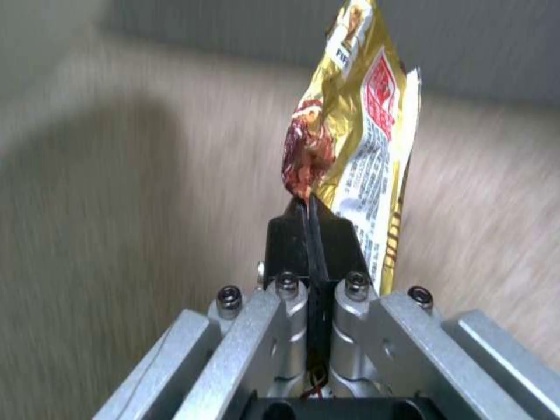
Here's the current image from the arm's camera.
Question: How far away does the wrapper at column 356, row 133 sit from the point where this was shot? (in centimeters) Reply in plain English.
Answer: Estimated at 15.3 centimeters.

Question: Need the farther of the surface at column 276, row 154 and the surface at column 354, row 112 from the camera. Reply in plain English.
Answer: The surface at column 276, row 154, I'd say.

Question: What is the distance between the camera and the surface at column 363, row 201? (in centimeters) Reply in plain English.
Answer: Its depth is about 15.1 centimeters.

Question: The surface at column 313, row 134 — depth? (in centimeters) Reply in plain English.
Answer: Around 13.9 centimeters.

